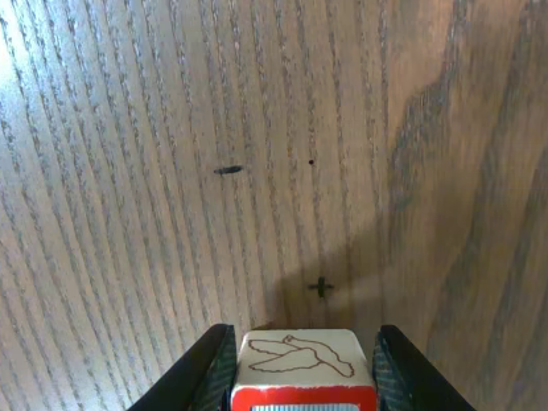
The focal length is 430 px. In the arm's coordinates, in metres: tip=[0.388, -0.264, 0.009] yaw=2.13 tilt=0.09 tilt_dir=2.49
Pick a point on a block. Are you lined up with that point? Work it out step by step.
Block: at (297, 387)
Spot straight below the gripper: (296, 347)
Gap right in the image ≈ 0.000 m
Gap up in the image ≈ 0.001 m
Image right, in the arm's axes = (cos(yaw), sin(yaw)) = (cos(2.13), sin(2.13)) = (-0.531, 0.848)
Image up, in the arm's axes = (-sin(yaw), cos(yaw)) = (-0.848, -0.531)
Move = gap right × image right + gap up × image up = 0.000 × (-0.531, 0.848) + 0.001 × (-0.848, -0.531) = (-0.001, -0.001) m
Target = tip + move = (0.388, -0.264) + (-0.001, -0.001) = (0.387, -0.265) m
Length of the move = √((-0.001)² + (-0.001)²) = 0.001 m
Lined up (within 0.02 m)? 0.001 < 0.02, so yes
